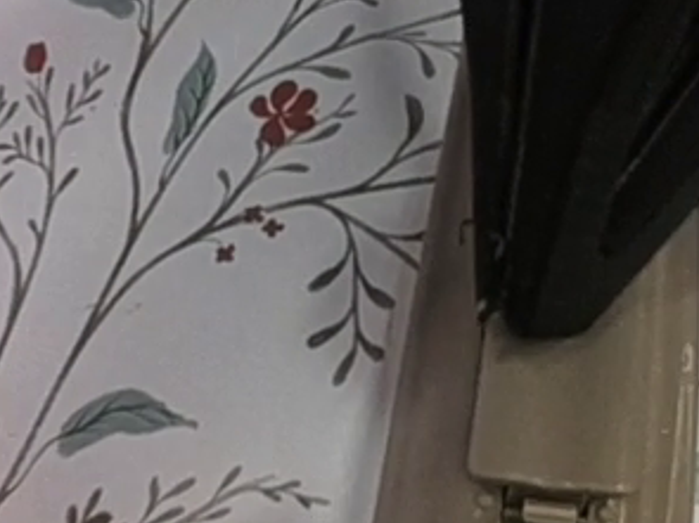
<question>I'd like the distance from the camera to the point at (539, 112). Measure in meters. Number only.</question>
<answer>0.087</answer>
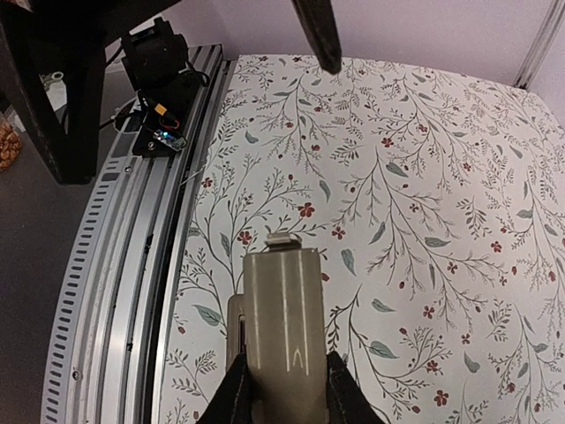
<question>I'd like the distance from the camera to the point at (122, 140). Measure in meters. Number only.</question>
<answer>0.415</answer>
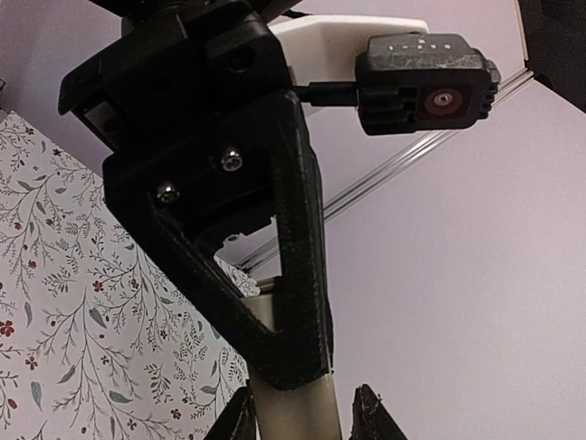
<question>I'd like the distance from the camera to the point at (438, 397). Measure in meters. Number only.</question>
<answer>0.522</answer>
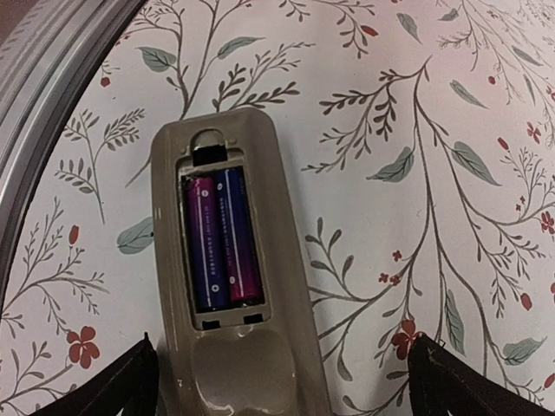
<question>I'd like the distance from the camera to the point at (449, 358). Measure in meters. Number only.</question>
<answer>0.071</answer>
